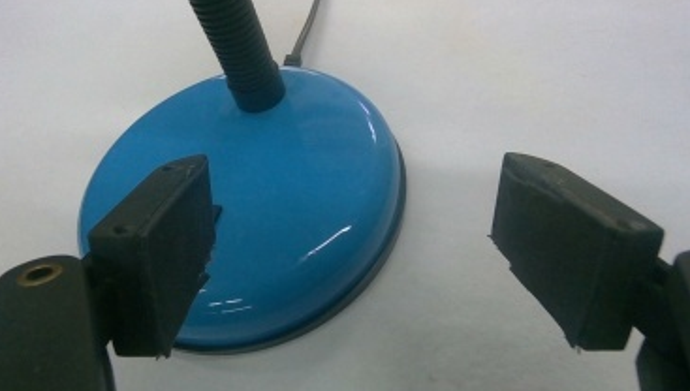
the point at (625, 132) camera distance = 7 inches
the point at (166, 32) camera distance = 11 inches
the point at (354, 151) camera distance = 6 inches
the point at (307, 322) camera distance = 6 inches
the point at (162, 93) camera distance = 10 inches
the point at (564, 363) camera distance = 5 inches
